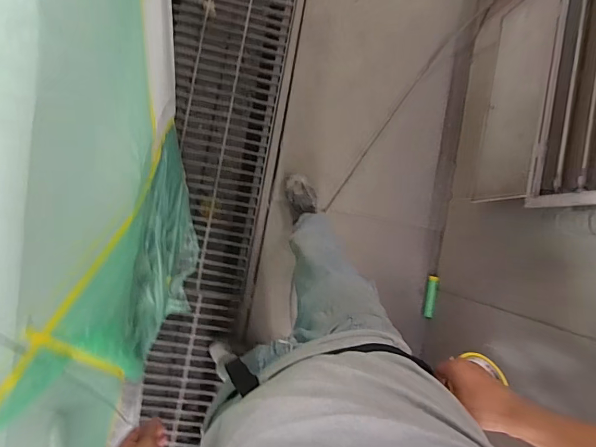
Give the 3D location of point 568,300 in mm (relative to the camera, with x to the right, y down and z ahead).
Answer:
(668, 191, 965)

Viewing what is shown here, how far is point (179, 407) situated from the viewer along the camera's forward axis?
1414mm

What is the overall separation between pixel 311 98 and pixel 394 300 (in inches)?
32.10

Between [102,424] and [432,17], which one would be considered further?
[432,17]

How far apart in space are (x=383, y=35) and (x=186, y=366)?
1.457 m

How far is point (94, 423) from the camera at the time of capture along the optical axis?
0.677 m

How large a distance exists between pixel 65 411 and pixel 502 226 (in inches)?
48.36

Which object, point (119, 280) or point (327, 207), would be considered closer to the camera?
point (119, 280)

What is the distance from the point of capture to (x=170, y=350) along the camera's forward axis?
162.2 cm

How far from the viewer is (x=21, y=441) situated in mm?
529

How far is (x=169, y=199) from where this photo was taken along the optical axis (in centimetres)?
111.9

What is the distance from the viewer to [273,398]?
447 mm

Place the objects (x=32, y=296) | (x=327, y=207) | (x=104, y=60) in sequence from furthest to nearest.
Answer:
(x=327, y=207), (x=104, y=60), (x=32, y=296)

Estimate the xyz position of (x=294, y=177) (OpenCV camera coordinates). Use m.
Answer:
(-0.013, -0.159, 1.366)

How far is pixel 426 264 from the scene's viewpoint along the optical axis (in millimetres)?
1543

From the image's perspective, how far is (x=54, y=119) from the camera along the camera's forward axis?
1.755 ft

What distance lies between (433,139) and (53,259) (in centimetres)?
136.1

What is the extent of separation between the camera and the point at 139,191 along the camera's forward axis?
75.4 centimetres

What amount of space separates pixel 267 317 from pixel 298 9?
1171 millimetres

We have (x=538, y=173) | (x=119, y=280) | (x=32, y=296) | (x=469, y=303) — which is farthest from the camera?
(x=469, y=303)

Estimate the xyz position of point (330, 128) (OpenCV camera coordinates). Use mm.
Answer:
(121, -350, 1447)

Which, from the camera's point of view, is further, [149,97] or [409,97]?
[409,97]

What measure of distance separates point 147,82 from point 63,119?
0.267 m
